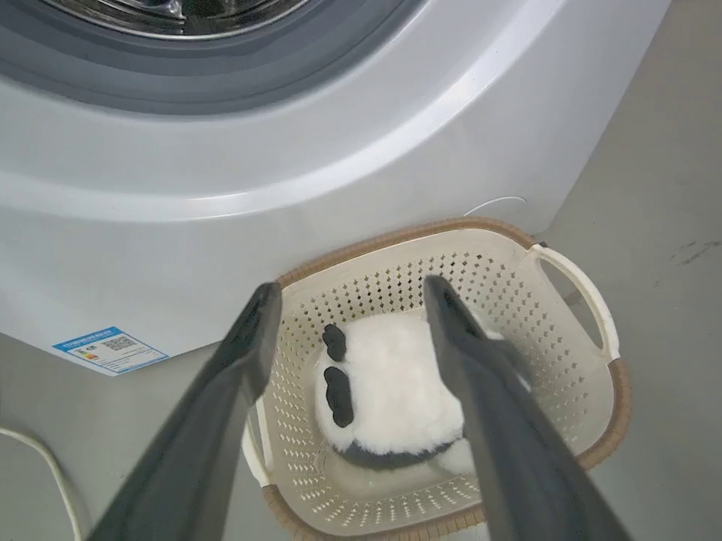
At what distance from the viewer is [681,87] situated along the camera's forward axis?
662 millimetres

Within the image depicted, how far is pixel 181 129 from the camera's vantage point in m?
0.243

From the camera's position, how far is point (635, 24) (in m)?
0.261

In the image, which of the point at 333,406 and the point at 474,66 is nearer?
the point at 474,66

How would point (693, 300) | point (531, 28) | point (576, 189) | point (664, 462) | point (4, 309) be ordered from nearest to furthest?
point (531, 28), point (4, 309), point (664, 462), point (693, 300), point (576, 189)

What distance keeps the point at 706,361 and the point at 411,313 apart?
349 mm

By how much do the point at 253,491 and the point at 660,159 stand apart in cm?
75.9

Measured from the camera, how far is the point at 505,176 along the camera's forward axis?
0.367m

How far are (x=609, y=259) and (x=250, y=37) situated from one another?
51.3 centimetres

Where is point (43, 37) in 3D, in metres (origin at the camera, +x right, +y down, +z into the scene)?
(-0.177, -0.130, 0.188)

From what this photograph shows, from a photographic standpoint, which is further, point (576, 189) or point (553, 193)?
point (576, 189)

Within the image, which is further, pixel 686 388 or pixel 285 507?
pixel 686 388

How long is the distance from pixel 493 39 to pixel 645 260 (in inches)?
16.21

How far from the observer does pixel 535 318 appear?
0.380 m

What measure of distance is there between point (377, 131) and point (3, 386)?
629 mm

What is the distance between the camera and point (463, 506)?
10.19 inches

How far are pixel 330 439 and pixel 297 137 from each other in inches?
10.20

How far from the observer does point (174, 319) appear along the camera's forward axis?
0.390m

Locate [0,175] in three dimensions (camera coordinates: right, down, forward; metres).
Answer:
(-0.234, -0.062, 0.222)

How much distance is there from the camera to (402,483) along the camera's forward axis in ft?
1.264

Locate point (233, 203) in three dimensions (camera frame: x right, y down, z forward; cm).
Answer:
(-10.4, -5.5, 29.5)

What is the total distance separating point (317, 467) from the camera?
0.357 m

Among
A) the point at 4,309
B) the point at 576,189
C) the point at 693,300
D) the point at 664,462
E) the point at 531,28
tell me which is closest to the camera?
the point at 531,28
